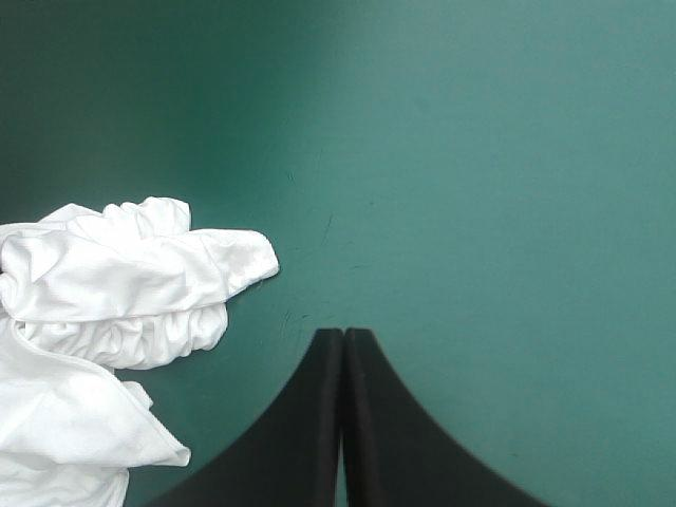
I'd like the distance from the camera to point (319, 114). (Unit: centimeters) 46 centimeters
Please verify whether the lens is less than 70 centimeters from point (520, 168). yes
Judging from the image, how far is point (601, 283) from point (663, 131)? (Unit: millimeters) 142 millimeters
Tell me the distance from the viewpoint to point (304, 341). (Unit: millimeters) 400 millimeters
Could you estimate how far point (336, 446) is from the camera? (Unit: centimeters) 8 centimeters
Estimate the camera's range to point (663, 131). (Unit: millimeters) 427 millimeters
